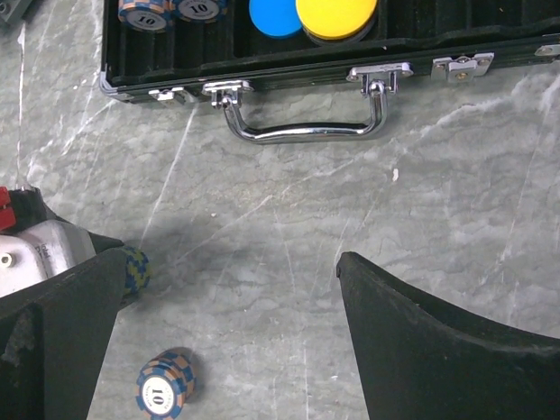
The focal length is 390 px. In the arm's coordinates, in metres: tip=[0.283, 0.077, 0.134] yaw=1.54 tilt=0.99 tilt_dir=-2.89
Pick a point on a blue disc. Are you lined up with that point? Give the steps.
Blue disc: pixel (273, 14)
Going straight down, the gripper lands at: (310, 247)
Offset right in the image ~ -0.019 m
Offset up in the image ~ 0.157 m
Image right, in the arm's axes = (cos(yaw), sin(yaw)) = (cos(1.54), sin(1.54)) = (0.031, 1.000)
Image up, in the arm's axes = (-sin(yaw), cos(yaw)) = (-1.000, 0.031)
Move = offset right * image right + offset up * image up = -0.019 * (0.031, 1.000) + 0.157 * (-1.000, 0.031) = (-0.158, -0.014) m
Target = tip + move = (0.283, 0.077) + (-0.158, -0.014) = (0.125, 0.063) m
Distance to move = sqrt((-0.158)**2 + (-0.014)**2) = 0.159 m
Lined up (within 0.02 m)? 0.159 >= 0.02, so no
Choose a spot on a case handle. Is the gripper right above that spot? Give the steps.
Case handle: pixel (377, 76)
Going straight down, the gripper lands at: (310, 247)
Offset right in the image ~ 0.048 m
Offset up in the image ~ 0.099 m
Image right, in the arm's axes = (cos(yaw), sin(yaw)) = (cos(1.54), sin(1.54)) = (0.031, 1.000)
Image up, in the arm's axes = (-sin(yaw), cos(yaw)) = (-1.000, 0.031)
Move = offset right * image right + offset up * image up = 0.048 * (0.031, 1.000) + 0.099 * (-1.000, 0.031) = (-0.098, 0.051) m
Target = tip + move = (0.283, 0.077) + (-0.098, 0.051) = (0.185, 0.128) m
Distance to move = sqrt((-0.098)**2 + 0.051**2) = 0.110 m
Lined up (within 0.02 m)? 0.110 >= 0.02, so no
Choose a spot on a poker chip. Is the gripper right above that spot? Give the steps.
Poker chip: pixel (167, 373)
Going straight down, the gripper lands at: (310, 247)
Offset right in the image ~ -0.098 m
Offset up in the image ~ -0.090 m
Image right, in the arm's axes = (cos(yaw), sin(yaw)) = (cos(1.54), sin(1.54)) = (0.031, 1.000)
Image up, in the arm's axes = (-sin(yaw), cos(yaw)) = (-1.000, 0.031)
Move = offset right * image right + offset up * image up = -0.098 * (0.031, 1.000) + (-0.090) * (-1.000, 0.031) = (0.087, -0.101) m
Target = tip + move = (0.283, 0.077) + (0.087, -0.101) = (0.370, -0.024) m
Distance to move = sqrt(0.087**2 + (-0.101)**2) = 0.133 m
Lined up (within 0.02 m)? 0.133 >= 0.02, so no
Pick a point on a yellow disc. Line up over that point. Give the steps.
Yellow disc: pixel (335, 14)
Going straight down, the gripper lands at: (310, 247)
Offset right in the image ~ 0.023 m
Offset up in the image ~ 0.146 m
Image right, in the arm's axes = (cos(yaw), sin(yaw)) = (cos(1.54), sin(1.54)) = (0.031, 1.000)
Image up, in the arm's axes = (-sin(yaw), cos(yaw)) = (-1.000, 0.031)
Move = offset right * image right + offset up * image up = 0.023 * (0.031, 1.000) + 0.146 * (-1.000, 0.031) = (-0.145, 0.028) m
Target = tip + move = (0.283, 0.077) + (-0.145, 0.028) = (0.138, 0.105) m
Distance to move = sqrt((-0.145)**2 + 0.028**2) = 0.148 m
Lined up to begin with (within 0.02 m)? 0.148 >= 0.02, so no
